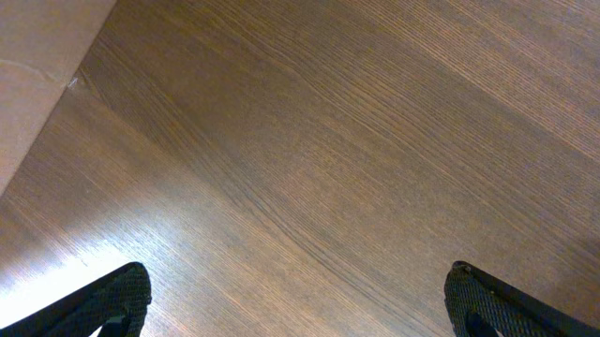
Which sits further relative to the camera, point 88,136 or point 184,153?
point 88,136

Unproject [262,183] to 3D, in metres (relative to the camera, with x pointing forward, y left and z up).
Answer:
(0.378, 0.048, -0.017)

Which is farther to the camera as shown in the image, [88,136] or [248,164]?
[88,136]

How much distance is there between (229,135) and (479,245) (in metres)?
0.32

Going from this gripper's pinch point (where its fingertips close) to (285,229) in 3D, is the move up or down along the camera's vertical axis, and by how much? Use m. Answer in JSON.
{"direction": "down", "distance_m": 0.040}

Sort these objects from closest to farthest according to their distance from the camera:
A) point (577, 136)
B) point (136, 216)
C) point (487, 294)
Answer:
point (487, 294), point (577, 136), point (136, 216)

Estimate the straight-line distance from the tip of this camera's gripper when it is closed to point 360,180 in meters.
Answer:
0.27

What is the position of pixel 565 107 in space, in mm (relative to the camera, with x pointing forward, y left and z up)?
(320, -282, 67)

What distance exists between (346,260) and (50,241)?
42.6 cm

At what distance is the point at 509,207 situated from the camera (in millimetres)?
330

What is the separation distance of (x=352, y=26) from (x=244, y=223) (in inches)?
10.72

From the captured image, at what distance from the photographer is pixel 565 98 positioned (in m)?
0.32

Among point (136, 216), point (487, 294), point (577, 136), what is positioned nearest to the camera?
point (487, 294)

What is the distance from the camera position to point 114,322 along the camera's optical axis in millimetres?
81

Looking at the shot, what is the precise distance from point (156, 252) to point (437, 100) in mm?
401

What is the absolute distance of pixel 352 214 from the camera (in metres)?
0.36

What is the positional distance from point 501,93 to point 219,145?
0.33 m

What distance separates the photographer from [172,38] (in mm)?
398

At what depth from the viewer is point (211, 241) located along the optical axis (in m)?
0.39

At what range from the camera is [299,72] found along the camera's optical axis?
369 millimetres

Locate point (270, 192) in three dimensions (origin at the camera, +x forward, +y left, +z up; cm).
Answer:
(37.6, 3.8, -2.8)

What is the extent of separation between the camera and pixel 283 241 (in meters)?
0.37

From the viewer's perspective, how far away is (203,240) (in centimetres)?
39.3

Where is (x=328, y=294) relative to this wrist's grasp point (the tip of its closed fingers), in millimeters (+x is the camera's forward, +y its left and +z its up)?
(270, -34, -117)

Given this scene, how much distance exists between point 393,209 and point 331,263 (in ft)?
0.32

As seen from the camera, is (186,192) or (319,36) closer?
(319,36)

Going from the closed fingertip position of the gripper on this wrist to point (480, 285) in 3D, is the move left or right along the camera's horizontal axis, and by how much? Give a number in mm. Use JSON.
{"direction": "right", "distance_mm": 47}
